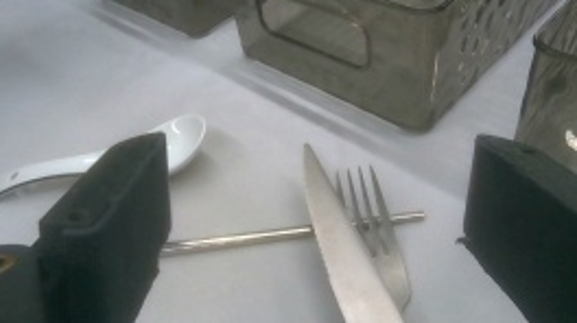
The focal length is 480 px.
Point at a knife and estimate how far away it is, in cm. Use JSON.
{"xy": [370, 310], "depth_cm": 17.4}
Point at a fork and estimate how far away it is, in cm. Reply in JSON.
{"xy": [372, 223], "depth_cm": 22.3}
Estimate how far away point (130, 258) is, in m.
0.076
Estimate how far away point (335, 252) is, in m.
0.192
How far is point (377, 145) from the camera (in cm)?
26.1
